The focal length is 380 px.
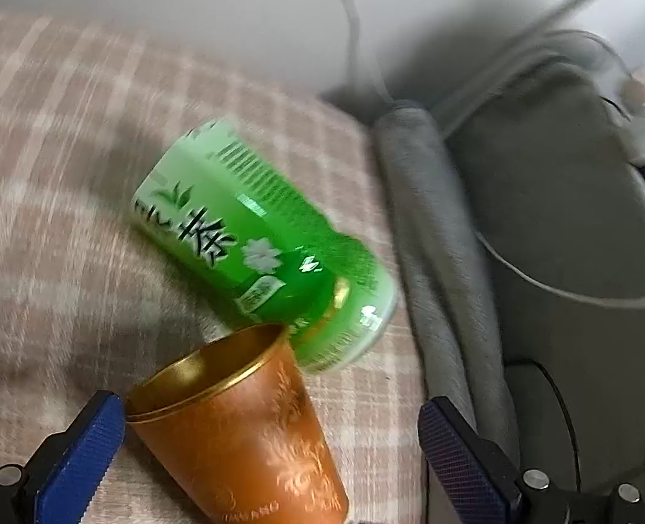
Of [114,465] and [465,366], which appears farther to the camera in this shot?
[465,366]

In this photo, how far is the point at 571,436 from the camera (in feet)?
0.626

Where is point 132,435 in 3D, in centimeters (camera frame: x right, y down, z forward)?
(-7.9, 7.4, 13.6)

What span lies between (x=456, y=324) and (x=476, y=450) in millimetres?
185

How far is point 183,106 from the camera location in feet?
0.732

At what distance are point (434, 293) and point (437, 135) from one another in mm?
145

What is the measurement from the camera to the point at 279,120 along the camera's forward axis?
0.901 ft

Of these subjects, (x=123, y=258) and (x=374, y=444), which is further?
(x=374, y=444)

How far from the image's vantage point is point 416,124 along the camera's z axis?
31.1 cm

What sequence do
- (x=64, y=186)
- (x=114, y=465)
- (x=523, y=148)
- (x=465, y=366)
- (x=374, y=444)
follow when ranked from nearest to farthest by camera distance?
(x=114, y=465)
(x=64, y=186)
(x=374, y=444)
(x=465, y=366)
(x=523, y=148)

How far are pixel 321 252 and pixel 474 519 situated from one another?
0.115m

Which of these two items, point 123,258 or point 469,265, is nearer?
point 123,258

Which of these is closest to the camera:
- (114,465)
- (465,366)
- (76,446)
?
(76,446)

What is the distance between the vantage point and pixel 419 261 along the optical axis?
27.9 centimetres

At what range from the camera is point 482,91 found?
0.321 meters

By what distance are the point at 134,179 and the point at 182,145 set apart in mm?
63

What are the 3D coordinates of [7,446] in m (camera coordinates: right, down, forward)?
(-0.121, 0.071, 0.098)

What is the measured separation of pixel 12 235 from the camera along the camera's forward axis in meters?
0.130

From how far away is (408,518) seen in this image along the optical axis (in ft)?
0.677

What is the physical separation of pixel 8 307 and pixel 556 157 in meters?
0.363

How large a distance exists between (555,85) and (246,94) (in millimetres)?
261

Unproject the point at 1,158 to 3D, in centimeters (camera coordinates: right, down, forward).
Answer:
(-15.6, -5.7, 13.5)

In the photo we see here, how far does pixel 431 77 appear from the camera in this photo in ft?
1.178
